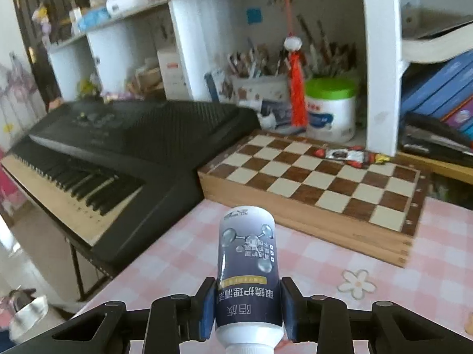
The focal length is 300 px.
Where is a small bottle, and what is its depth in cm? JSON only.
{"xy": [248, 299], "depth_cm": 11.9}
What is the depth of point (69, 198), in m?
0.470
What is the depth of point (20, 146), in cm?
79.2
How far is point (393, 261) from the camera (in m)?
0.284
